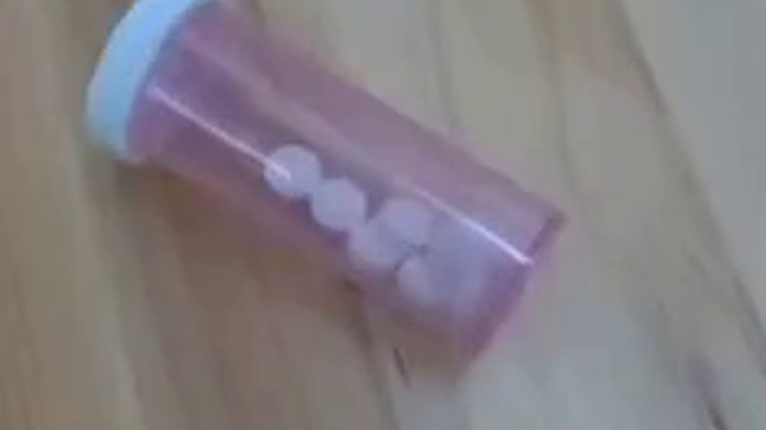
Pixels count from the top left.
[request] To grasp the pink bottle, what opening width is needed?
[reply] 2.4 centimetres.
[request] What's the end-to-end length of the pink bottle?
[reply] 6.4 centimetres.
